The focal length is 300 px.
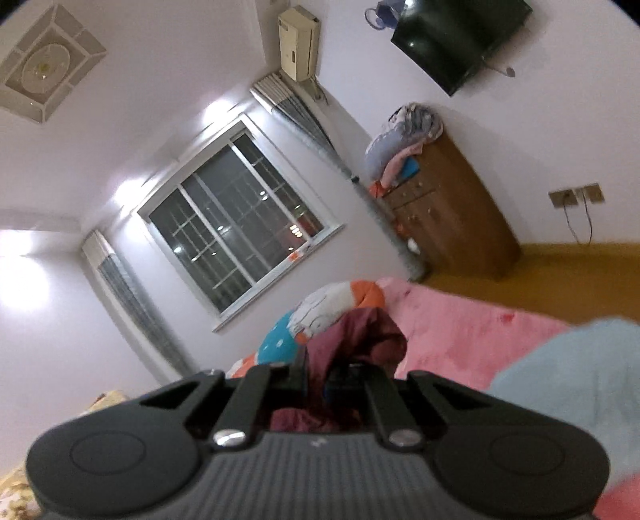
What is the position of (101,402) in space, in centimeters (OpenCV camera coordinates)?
(-144.8, 80.5, 143.4)

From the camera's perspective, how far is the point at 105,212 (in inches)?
84.99

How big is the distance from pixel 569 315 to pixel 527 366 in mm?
900

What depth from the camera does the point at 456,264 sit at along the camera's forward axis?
1806 mm

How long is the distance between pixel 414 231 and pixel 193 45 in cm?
201.6

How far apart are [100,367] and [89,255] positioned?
44.08 inches

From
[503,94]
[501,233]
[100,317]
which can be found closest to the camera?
[503,94]

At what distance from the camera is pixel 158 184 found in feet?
7.464

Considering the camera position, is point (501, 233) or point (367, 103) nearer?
point (501, 233)

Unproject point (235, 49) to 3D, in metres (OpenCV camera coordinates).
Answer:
(-0.611, -1.640, 1.582)

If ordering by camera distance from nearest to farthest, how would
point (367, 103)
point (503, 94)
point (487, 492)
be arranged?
point (487, 492)
point (503, 94)
point (367, 103)

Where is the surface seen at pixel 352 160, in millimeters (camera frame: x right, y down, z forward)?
(248, -959, 2245)

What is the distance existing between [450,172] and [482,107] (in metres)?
0.435

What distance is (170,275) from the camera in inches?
94.40

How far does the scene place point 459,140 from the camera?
50.39 inches

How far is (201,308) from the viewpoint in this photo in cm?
243.4

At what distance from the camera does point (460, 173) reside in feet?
4.502

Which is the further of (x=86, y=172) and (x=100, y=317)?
(x=100, y=317)

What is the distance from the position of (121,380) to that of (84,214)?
1457 mm

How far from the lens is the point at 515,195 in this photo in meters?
1.193

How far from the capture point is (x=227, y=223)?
2.498 meters

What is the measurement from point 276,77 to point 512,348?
2548mm

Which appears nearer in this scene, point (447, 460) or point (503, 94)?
point (447, 460)
